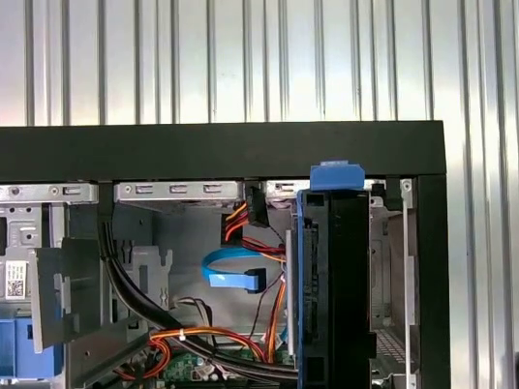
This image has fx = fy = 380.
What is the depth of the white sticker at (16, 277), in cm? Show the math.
Physical size ≈ 2.6 cm
Edges: (16, 260), (16, 299)
Size in pixels = 299 - 260 = 39 px
Depth = focal length × physical size / size in pixels = 380 × 2.6 / 39 = 25.3 cm
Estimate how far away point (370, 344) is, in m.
0.129
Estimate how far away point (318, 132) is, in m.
0.243
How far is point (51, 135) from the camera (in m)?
0.242
